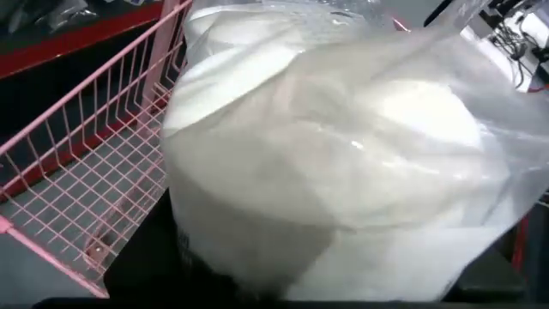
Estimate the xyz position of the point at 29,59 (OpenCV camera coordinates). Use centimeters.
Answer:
(-53.8, -21.1, 61.8)

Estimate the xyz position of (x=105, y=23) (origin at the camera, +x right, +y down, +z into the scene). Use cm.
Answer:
(-42.7, -33.4, 70.9)

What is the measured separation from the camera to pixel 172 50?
60.2cm

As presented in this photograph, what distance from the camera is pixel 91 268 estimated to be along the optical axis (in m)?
0.884

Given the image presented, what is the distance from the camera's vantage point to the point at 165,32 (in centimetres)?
52.3

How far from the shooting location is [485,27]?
1.032 m

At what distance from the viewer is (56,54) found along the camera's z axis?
650 millimetres

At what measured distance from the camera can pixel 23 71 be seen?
61.8cm

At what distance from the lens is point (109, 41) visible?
0.730 m

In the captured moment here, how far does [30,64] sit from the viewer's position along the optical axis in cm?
62.0

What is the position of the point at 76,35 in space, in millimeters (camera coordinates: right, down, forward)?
(-473, -288, 671)

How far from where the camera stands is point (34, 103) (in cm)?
70.3
